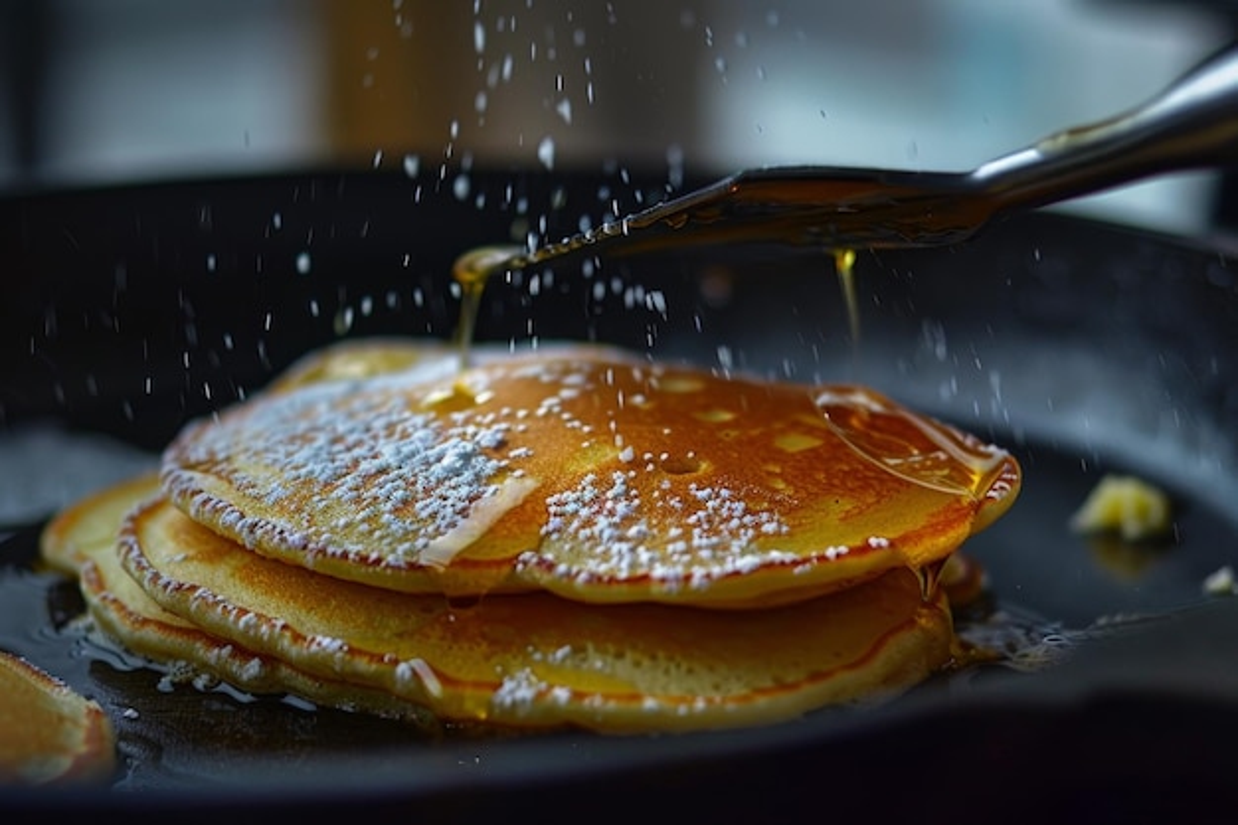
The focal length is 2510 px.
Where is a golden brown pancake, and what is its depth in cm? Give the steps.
Location: (584, 479)
Edge pixels: (163, 467), (1011, 491)
Apparent span = sqrt((1011 - 163)^2 + (491 - 467)^2) = 848 px
Physical span: about 10.5 cm
Depth = focal length * physical span / apparent span = 2510 * 10.5 / 848 = 31.1 cm
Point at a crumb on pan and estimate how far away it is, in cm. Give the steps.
Location: (1124, 509)
Edge pixels: (1076, 511), (1171, 511)
Apparent span = 1171 - 1076 = 95 px
Physical span: about 1.3 cm
Depth = focal length * physical span / apparent span = 2510 * 1.3 / 95 = 34.3 cm
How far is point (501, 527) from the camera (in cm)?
29.8
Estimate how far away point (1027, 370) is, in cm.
40.7
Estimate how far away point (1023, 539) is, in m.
0.35
